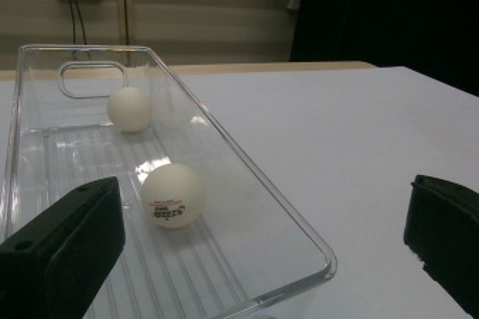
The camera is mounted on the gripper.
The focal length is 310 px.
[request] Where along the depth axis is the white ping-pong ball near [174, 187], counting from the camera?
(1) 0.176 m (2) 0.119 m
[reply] (1) 0.176 m
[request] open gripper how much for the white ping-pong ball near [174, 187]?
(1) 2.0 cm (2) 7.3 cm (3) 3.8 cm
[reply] (3) 3.8 cm
